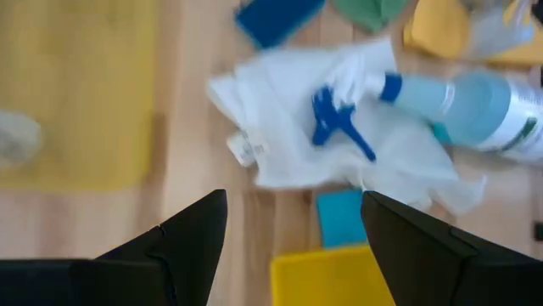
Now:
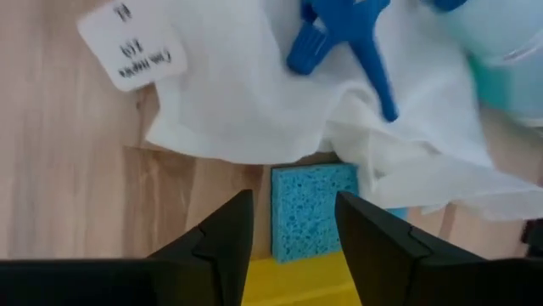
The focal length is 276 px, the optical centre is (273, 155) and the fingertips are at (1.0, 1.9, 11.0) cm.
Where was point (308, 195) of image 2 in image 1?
[338, 208]
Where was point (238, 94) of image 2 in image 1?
[292, 159]
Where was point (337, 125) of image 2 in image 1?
[343, 167]
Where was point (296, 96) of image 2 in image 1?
[318, 156]
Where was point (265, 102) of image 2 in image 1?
[303, 161]
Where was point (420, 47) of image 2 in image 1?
[386, 120]
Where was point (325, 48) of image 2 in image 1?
[328, 132]
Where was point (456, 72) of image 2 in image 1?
[415, 129]
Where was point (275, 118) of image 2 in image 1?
[309, 167]
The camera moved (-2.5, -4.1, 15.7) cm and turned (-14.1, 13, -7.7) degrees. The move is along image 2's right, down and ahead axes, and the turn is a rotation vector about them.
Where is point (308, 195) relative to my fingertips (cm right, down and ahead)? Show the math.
Same point in image 1: (338, 208)
Lens distortion: small
Without the rotation = (338, 208) rotated by (14.1, -13, 7.7) degrees = (271, 143)
Shift in y = 143 - 195 = -52 px
Pixels from centre = 143 - 155 = -12 px
Depth = (focal length * move down - pixels from centre * move ahead) / shift = (276 * (-4.1) - (-12) * 15.7) / (-52) = (-1131.6 - (-188.4)) / (-52) = -943.2 / (-52) = 18.1 cm
Right of the camera = (x - centre x) * depth / focal length = (308 - 273) * 18.1 / 276 = 2.3 cm
Down from the camera = (y - centre y) * depth / focal length = (195 - 155) * 18.1 / 276 = 2.6 cm
From the fingertips = (right, down, depth) - fingertips = (2.3, 2.6, 18.1) - (1.0, 1.9, 11.0) = (1.3, 0.7, 7.1) cm
Is that point where the fingertips would close? no
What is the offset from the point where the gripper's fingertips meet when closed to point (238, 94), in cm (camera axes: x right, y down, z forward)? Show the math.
Same point in image 1: (292, 159)
Lens distortion: small
Without the rotation = (292, 159) rotated by (14.1, -13, 7.7) degrees = (233, 88)
Shift in y = 88 - 94 = -6 px, too small to triangulate
Estimated depth ~ 11.3 cm
Right of the camera = (x - centre x) * depth / focal length = (238 - 273) * 11.3 / 276 = -1.4 cm
Down from the camera = (y - centre y) * depth / focal length = (94 - 155) * 11.3 / 276 = -2.5 cm
From the fingertips = (right, down, depth) - fingertips = (-1.4, -2.5, 11.3) - (1.0, 1.9, 11.0) = (-2.4, -4.4, 0.3) cm
Is that point where the fingertips would close? no
